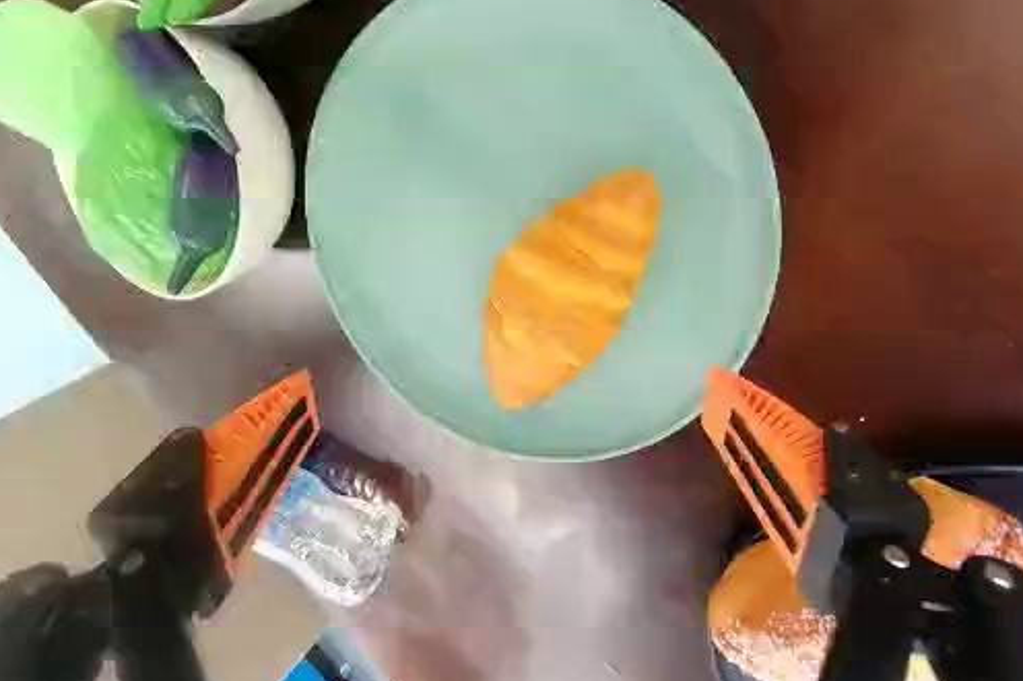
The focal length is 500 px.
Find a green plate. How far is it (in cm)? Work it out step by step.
Pixel: (448, 81)
Edge pixels: (306, 210), (780, 210)
Span in the image = 780 - 306 = 474 px
Real span ≈ 25.2 cm
Distance from the camera = focal length * real span / span in the image = 500 * 25.2 / 474 = 26.6 cm
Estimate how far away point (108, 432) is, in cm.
65.8
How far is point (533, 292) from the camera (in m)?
0.227
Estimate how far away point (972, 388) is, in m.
0.211
